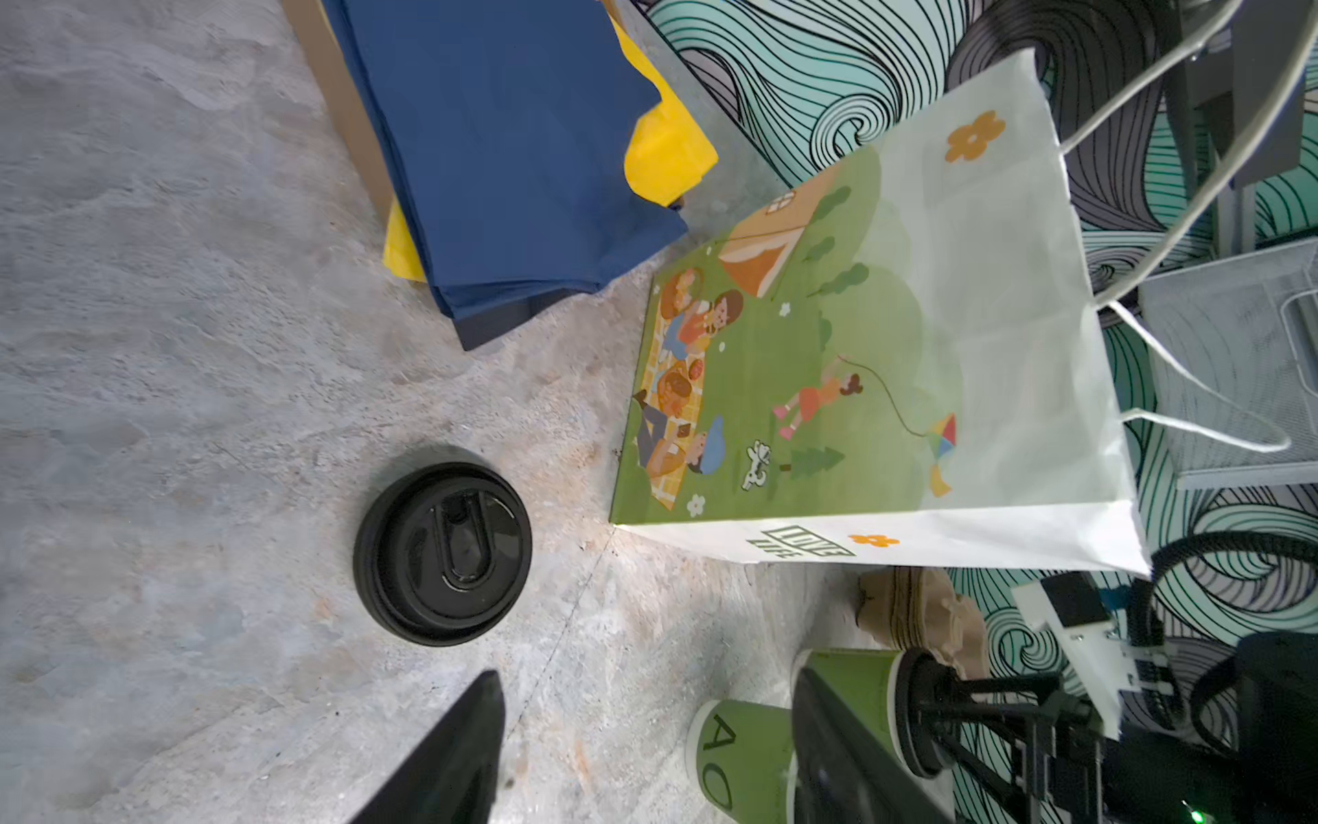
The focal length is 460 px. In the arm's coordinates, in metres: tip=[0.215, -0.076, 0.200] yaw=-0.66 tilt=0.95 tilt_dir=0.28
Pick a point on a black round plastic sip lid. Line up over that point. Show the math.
Black round plastic sip lid: pixel (441, 559)
Going straight down, the gripper lands at: (417, 615)
Error right in the picture ≈ 0.009 m
Error up in the picture ≈ 0.024 m
Picture right, in the arm's axes = (cos(yaw), sin(yaw)) = (cos(-0.66), sin(-0.66)) = (0.790, -0.613)
Picture up, in the arm's axes = (-sin(yaw), cos(yaw)) = (0.613, 0.790)
Move = error right × picture right + error up × picture up = 0.009 × (0.790, -0.613) + 0.024 × (0.613, 0.790) = (0.022, 0.013) m
New position = tip + move = (0.215, -0.076) + (0.022, 0.013) = (0.237, -0.063) m
Distance to move = √(0.022² + 0.013²) = 0.026 m
Already lined up (within 0.02 m)? 0.026 ≥ 0.02, so no
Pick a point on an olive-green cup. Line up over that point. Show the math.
Olive-green cup: pixel (738, 739)
Going straight down, the gripper lands at: (417, 615)
Error right in the picture ≈ 0.211 m
Error up in the picture ≈ -0.091 m
Picture right, in the arm's axes = (cos(yaw), sin(yaw)) = (cos(-0.66), sin(-0.66)) = (0.790, -0.613)
Picture up, in the arm's axes = (-sin(yaw), cos(yaw)) = (0.613, 0.790)
Move = error right × picture right + error up × picture up = 0.211 × (0.790, -0.613) + (-0.091) × (0.613, 0.790) = (0.111, -0.201) m
New position = tip + move = (0.215, -0.076) + (0.111, -0.201) = (0.326, -0.277) m
Distance to move = √(0.111² + (-0.201)²) = 0.230 m
Already lined up (within 0.02 m)? 0.230 ≥ 0.02, so no
